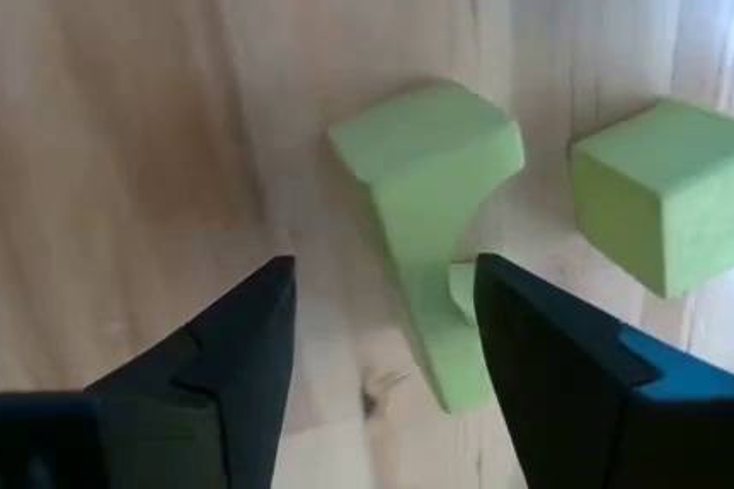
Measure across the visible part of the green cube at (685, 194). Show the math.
Real size ≈ 4.2 cm
Edge pixels: (643, 109), (725, 272)
Apparent size = sqrt((725 - 643)^2 + (272 - 109)^2) = 182 px
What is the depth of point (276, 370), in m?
0.09
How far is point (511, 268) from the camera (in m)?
0.10
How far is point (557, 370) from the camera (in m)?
0.07
